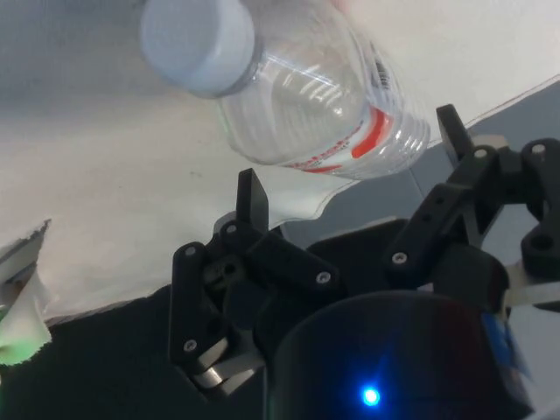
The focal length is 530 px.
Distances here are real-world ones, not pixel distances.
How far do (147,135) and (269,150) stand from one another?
11.6 cm

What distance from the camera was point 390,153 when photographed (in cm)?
28.0

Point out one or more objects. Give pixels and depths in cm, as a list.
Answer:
- bottle (324, 95): 18.9 cm

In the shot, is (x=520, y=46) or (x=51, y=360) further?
(x=51, y=360)

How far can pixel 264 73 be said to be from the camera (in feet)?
0.559

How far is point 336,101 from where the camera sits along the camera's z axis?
0.641 ft

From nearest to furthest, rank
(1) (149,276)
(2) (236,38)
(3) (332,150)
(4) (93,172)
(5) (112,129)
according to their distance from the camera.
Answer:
1. (2) (236,38)
2. (3) (332,150)
3. (5) (112,129)
4. (4) (93,172)
5. (1) (149,276)

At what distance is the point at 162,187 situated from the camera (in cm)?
39.6

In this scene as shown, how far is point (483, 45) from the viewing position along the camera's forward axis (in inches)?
14.76

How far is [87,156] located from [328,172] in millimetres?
132

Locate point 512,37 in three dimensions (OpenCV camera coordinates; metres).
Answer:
(0.164, -0.129, 0.381)

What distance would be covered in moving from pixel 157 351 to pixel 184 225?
0.488 meters

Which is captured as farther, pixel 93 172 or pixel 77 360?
pixel 77 360

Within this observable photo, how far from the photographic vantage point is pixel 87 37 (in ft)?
0.634

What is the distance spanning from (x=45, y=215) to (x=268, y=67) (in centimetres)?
24.4

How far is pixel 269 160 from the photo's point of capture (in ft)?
0.697

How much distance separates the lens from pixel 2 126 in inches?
9.01

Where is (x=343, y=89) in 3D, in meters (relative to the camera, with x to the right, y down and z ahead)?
(0.022, -0.047, 0.193)
